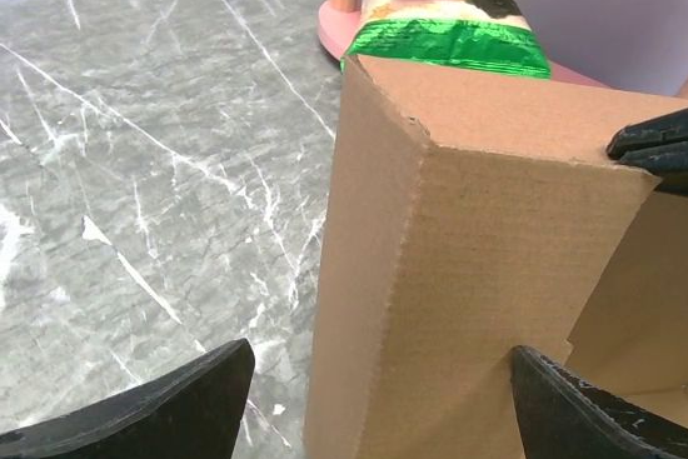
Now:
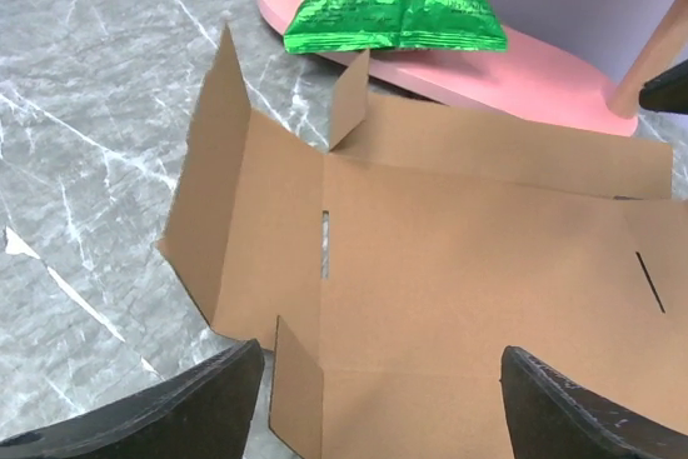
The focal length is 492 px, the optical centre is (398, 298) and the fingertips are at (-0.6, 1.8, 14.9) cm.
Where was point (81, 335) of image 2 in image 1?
[143, 315]
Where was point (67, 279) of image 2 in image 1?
[134, 264]
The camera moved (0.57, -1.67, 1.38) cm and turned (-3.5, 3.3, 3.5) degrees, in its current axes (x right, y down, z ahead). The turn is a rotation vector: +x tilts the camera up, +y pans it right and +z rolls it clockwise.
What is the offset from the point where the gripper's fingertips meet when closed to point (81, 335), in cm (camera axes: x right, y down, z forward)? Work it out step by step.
In image 1: (143, 315)
Lens distortion: small
Corrected for the turn = (143, 315) rotated by (3.5, -3.3, -3.5) degrees = (107, 302)
Shift in y = 302 − 335 = -33 px
Pixels from centre = 302 − 298 = 4 px
Depth = (focal length × move down − pixels from centre × move ahead) ÷ shift = (492 × (-1.67) − 4 × 1.38) ÷ (-33) = (-821.64 − 5.52) ÷ (-33) = -827.16 ÷ (-33) = 25.1 cm
Right of the camera ≈ -16.4 cm
Down from the camera ≈ 1.9 cm
From the fingertips = (right, down, depth) − fingertips = (-16.4, 1.9, 25.1) − (-0.6, 1.8, 14.9) = (-15.8, 0.1, 10.2) cm
Between the fingers? no
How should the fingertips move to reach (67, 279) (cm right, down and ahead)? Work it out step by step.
In image 1: (134, 264)
Lens distortion: small
Corrected for the turn = (134, 264) rotated by (3.5, -3.3, -3.5) degrees = (92, 250)
Shift in y = 250 − 279 = -29 px
Pixels from centre = 250 − 298 = -48 px
Depth = (focal length × move down − pixels from centre × move ahead) ÷ shift = (492 × (-1.67) − (-48) × 1.38) ÷ (-29) = (-821.64 − (-66.24)) ÷ (-29) = -755.4 ÷ (-29) = 26.0 cm
Right of the camera ≈ -17.7 cm
Down from the camera ≈ -1.0 cm
From the fingertips = (right, down, depth) − fingertips = (-17.7, -1.0, 26.0) − (-0.6, 1.8, 14.9) = (-17.1, -2.8, 11.1) cm
Between the fingers? no
